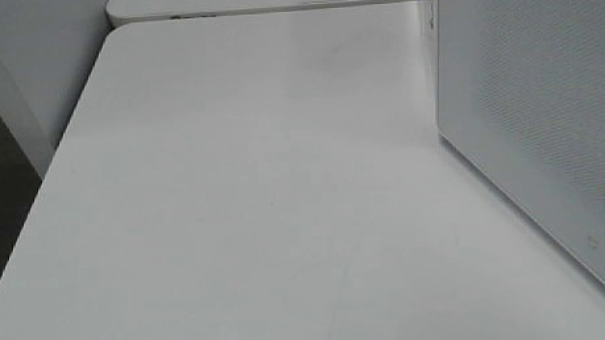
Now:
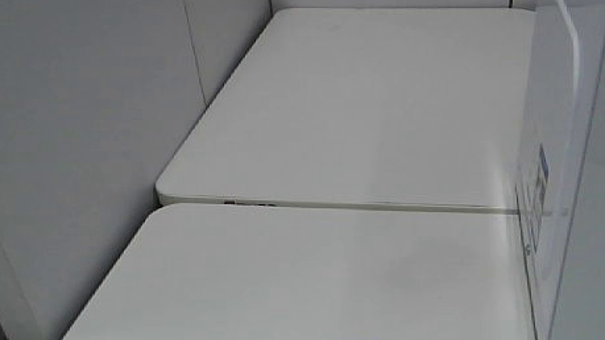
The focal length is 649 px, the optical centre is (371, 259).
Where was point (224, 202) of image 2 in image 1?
[170, 17]
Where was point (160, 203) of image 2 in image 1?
[113, 26]
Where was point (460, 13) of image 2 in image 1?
out of view
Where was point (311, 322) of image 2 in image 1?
[262, 103]
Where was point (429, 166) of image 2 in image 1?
out of view
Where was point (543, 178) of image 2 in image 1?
out of view
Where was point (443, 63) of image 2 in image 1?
out of view
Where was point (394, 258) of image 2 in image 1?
[324, 48]
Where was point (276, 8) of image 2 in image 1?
out of view
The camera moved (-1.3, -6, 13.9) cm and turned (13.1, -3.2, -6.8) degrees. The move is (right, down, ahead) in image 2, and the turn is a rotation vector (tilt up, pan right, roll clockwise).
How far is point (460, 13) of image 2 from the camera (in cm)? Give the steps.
Same point in image 1: out of view, so can't triangulate
Depth ≈ 105.2 cm
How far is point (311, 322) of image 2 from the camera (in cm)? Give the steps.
Same point in image 1: (262, 103)
Lens distortion: small
Without the rotation = (262, 103) rotated by (-13.1, 3.2, 6.8) degrees = (312, 245)
Parallax in y = 245 - 322 = -77 px
Pixels from centre = 245 - 259 = -14 px
Depth = (focal length × move down - pixels from centre × move ahead) / parallax = (649 × (-6) - (-14) × 13.9) / (-77) = (-3894 - (-194.6)) / (-77) = -3699.4 / (-77) = 48.0 cm
